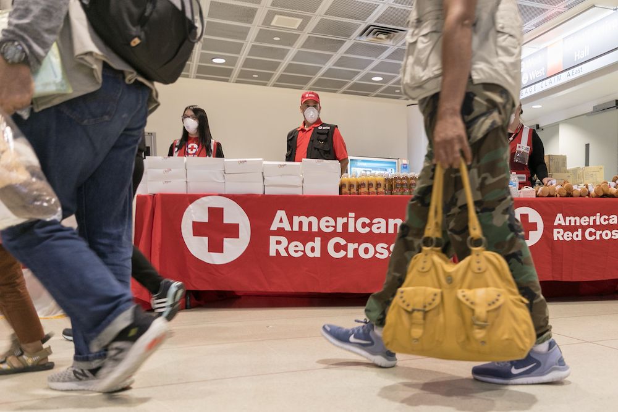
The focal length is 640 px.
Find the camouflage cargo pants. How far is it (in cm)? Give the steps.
Position in the image: (487, 205)
Edges: (383, 325), (483, 84)
Span in the image = sqrt((483 - 383)^2 + (325 - 84)^2) = 261 px
Physical span ≈ 85.7 cm
Depth = focal length * physical span / span in the image = 640 * 85.7 / 261 = 210.1 cm
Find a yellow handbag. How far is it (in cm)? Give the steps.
Position in the image: (458, 299)
Edges: (435, 167), (474, 360)
Span in the image = sqrt((474 - 435)^2 + (360 - 167)^2) = 197 px
Physical span ≈ 59.5 cm
Depth = focal length * physical span / span in the image = 640 * 59.5 / 197 = 193.3 cm
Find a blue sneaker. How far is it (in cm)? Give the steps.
Position in the image: (525, 369)
Edges: (472, 376), (566, 364)
Span in the image = sqrt((566 - 472)^2 + (376 - 364)^2) = 95 px
Physical span ≈ 32.1 cm
Depth = focal length * physical span / span in the image = 640 * 32.1 / 95 = 216.3 cm
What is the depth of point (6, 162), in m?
1.77
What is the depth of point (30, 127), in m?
1.86
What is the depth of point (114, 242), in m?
2.11
